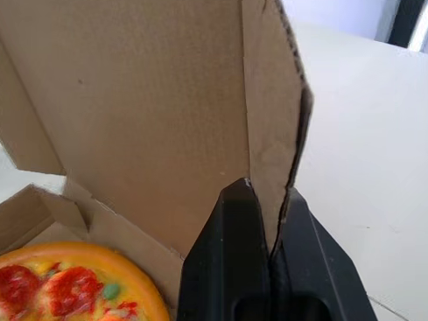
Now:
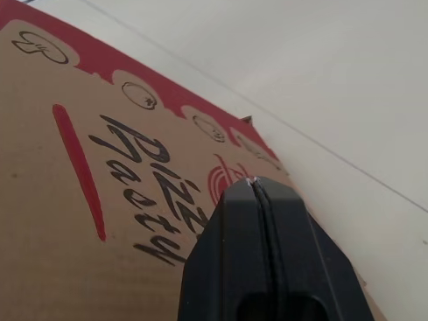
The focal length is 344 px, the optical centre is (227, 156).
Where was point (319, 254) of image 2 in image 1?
on the gripper
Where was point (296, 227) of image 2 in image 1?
on the gripper
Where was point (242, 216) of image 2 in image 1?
on the gripper
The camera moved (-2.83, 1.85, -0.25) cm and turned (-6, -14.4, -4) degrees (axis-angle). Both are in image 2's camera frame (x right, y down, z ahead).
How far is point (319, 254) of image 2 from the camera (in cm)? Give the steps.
Same point in image 1: it moves with the camera, so can't triangulate
Estimated depth ≈ 6.5 cm
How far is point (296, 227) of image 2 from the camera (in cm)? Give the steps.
Same point in image 1: it moves with the camera, so can't triangulate
Estimated depth ≈ 6.9 cm
